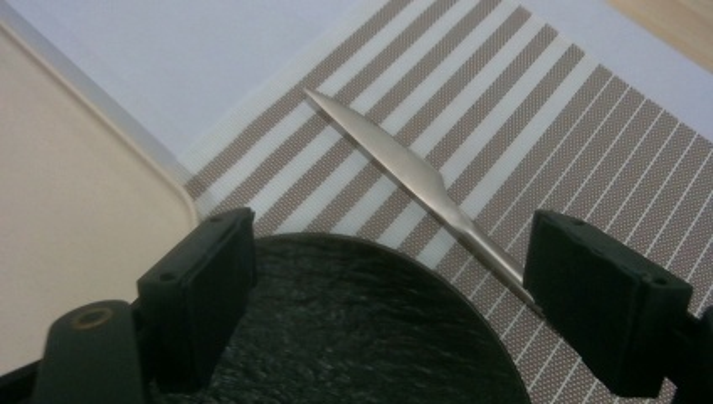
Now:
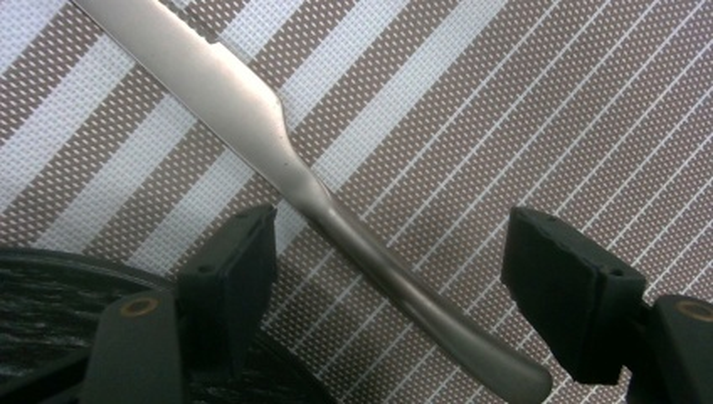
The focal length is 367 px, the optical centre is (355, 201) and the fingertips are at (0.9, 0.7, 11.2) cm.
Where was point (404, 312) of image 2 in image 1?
[518, 296]
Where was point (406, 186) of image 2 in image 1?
[509, 220]
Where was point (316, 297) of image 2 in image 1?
[464, 285]
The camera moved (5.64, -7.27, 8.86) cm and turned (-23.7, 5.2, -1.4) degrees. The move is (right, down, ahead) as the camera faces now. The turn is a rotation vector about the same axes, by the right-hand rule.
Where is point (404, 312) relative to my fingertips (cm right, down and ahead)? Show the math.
In image 1: (518, 296)
Lens distortion: small
Without the rotation = (518, 296) rotated by (23.7, -5.2, 1.4) degrees = (476, 144)
Shift in y = 144 − 312 = -168 px
Pixels from centre = 144 − 201 = -57 px
Depth = (focal length × move down − pixels from centre × move ahead) ÷ shift = (367 × (-7.27) − (-57) × 8.86) ÷ (-168) = (-2668.09 − (-505.02)) ÷ (-168) = -2163.07 ÷ (-168) = 12.9 cm
Right of the camera = (x − centre x) × depth ÷ focal length = (404 − 355) × 12.9 ÷ 367 = 1.7 cm
Down from the camera = (y − centre y) × depth ÷ focal length = (312 − 201) × 12.9 ÷ 367 = 3.9 cm
From the fingertips = (right, down, depth) − fingertips = (1.7, 3.9, 12.9) − (0.9, 0.7, 11.2) = (0.8, 3.2, 1.7) cm
Would the fingertips close on that exact spot? no
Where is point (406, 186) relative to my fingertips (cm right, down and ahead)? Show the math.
In image 1: (509, 220)
Lens distortion: small
Without the rotation = (509, 220) rotated by (23.7, -5.2, 1.4) degrees = (481, 68)
Shift in y = 68 − 186 = -118 px
Pixels from centre = 68 − 201 = -133 px
Depth = (focal length × move down − pixels from centre × move ahead) ÷ shift = (367 × (-7.27) − (-133) × 8.86) ÷ (-118) = (-2668.09 − (-1178.38)) ÷ (-118) = -1489.71 ÷ (-118) = 12.6 cm
Right of the camera = (x − centre x) × depth ÷ focal length = (406 − 355) × 12.6 ÷ 367 = 1.8 cm
Down from the camera = (y − centre y) × depth ÷ focal length = (186 − 201) × 12.6 ÷ 367 = -0.5 cm
From the fingertips = (right, down, depth) − fingertips = (1.8, -0.5, 12.6) − (0.9, 0.7, 11.2) = (0.9, -1.2, 1.4) cm
Would the fingertips close on that exact spot? no
